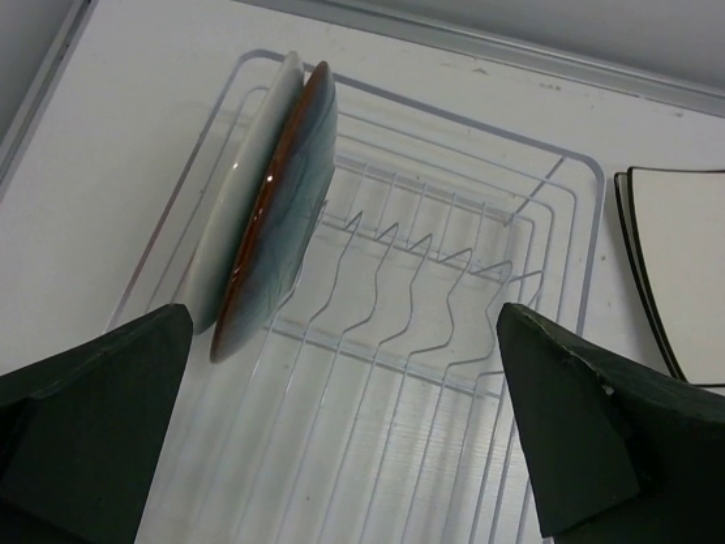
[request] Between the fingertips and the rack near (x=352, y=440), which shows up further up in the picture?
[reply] In the picture, the fingertips appear further up.
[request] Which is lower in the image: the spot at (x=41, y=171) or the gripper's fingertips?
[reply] In the image, the gripper's fingertips appear lower than the spot at (x=41, y=171).
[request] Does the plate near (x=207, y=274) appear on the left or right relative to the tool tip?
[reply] Looks like left.
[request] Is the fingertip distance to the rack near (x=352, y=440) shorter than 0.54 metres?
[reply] yes
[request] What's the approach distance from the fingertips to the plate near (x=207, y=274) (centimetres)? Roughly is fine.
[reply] That'd be 7 centimetres.
